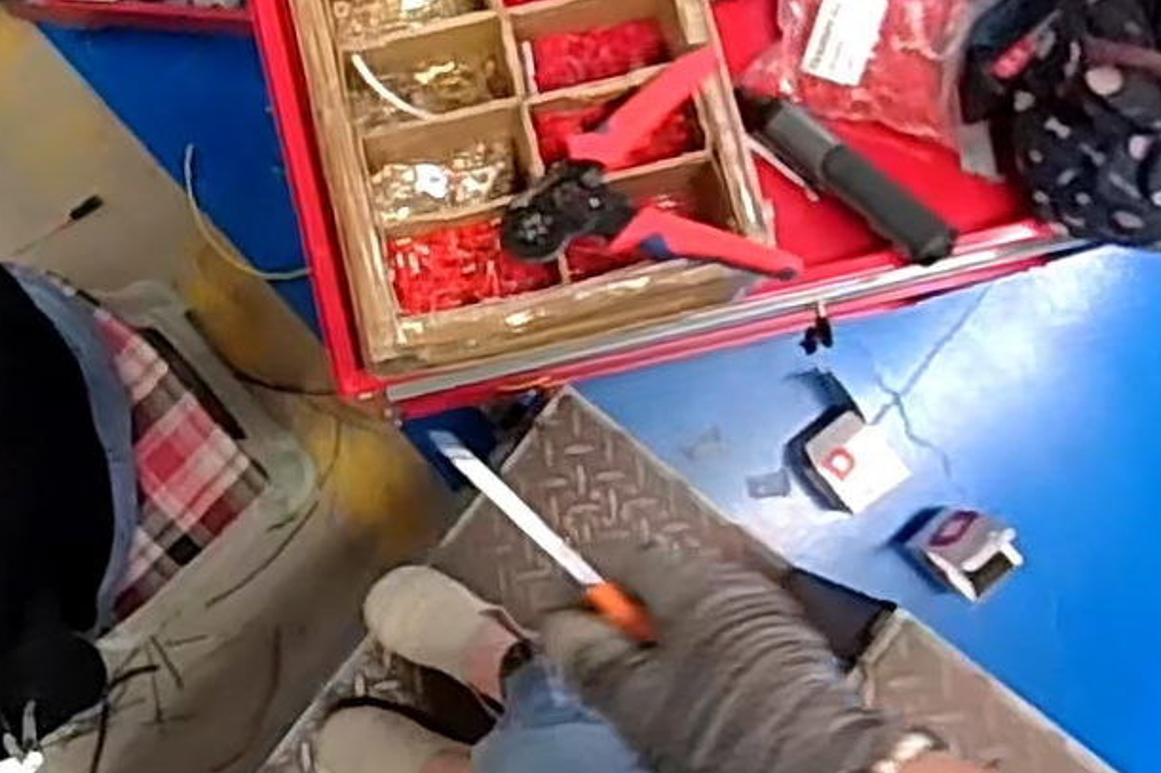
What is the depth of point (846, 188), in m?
0.862
